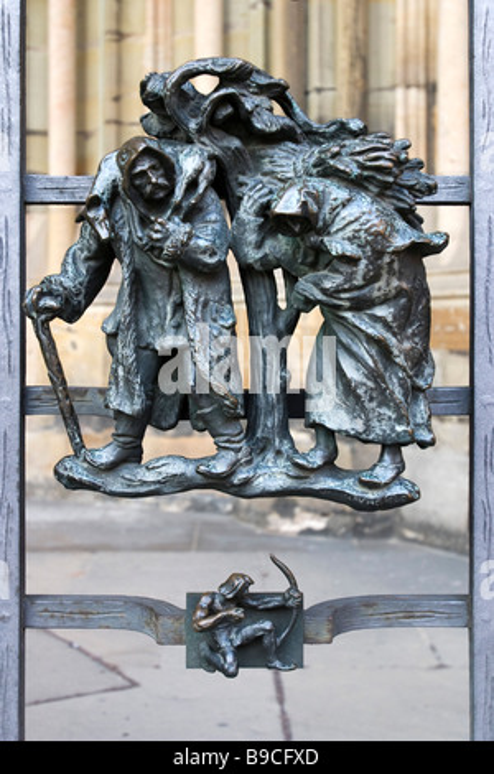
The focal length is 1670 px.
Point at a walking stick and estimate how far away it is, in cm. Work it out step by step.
Pixel: (58, 382)
Edges: (38, 313), (81, 455)
Size in the image = √((81 − 38)² + (455 − 313)²) = 148 px
Actual size ≈ 13.4 cm
Distance from the camera = focal length × actual size / size in the image = 1670 × 13.4 / 148 = 151.2 cm
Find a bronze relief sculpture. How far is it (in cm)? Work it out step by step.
Pixel: (267, 233)
Edges: (218, 61), (287, 493)
Size in the image = √((287 − 218)² + (493 − 61)²) = 437 px
Actual size ≈ 39.5 cm
Distance from the camera = focal length × actual size / size in the image = 1670 × 39.5 / 437 = 150.9 cm
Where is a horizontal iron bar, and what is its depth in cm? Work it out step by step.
Pixel: (295, 400)
Edges: (25, 400), (470, 400)
Size in the image = 470 − 25 = 445 px
Actual size ≈ 41.6 cm
Distance from the camera = focal length × actual size / size in the image = 1670 × 41.6 / 445 = 156.1 cm
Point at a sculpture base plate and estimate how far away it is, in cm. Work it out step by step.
Pixel: (236, 483)
Edges: (55, 473), (417, 493)
Size in the image = √((417 − 55)² + (493 − 473)²) = 363 px
Actual size ≈ 33.0 cm
Distance from the camera = focal length × actual size / size in the image = 1670 × 33.0 / 363 = 151.8 cm
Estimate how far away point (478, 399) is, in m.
1.543
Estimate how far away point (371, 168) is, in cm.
148.6
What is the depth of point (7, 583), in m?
1.544
